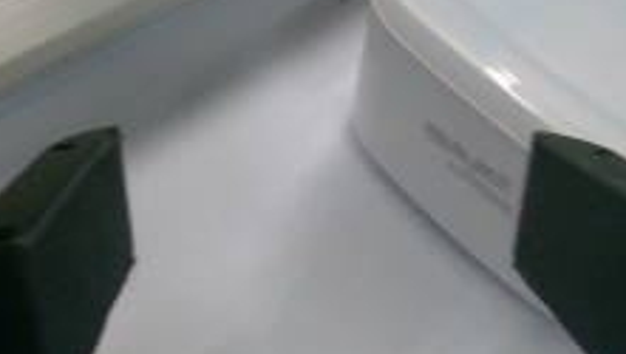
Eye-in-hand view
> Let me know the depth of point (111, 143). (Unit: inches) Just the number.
3.9
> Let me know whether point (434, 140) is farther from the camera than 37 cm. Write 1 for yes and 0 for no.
0
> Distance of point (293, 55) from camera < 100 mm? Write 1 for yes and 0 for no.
0
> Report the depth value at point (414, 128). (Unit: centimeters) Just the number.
15.6
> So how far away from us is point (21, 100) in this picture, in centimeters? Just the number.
18.8
